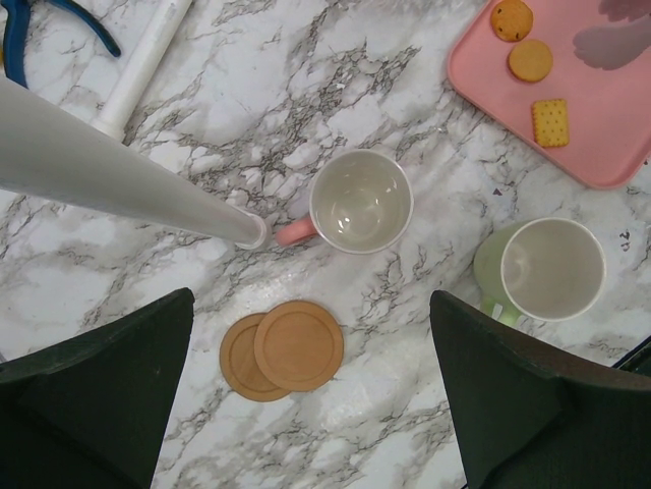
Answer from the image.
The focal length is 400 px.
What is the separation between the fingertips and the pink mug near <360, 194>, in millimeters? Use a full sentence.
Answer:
Right now, the pink mug near <360, 194> is 263mm from the gripper tips.
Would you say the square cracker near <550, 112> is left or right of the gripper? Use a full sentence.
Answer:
Relative to the gripper, the square cracker near <550, 112> is on the right.
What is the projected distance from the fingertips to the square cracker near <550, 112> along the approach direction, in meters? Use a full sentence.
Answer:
The fingertips would draw even with the square cracker near <550, 112> after a forward move of 0.280m.
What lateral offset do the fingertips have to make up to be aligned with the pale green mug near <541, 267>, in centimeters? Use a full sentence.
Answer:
The side offset from the fingertips to the pale green mug near <541, 267> works out to 21.0cm right.
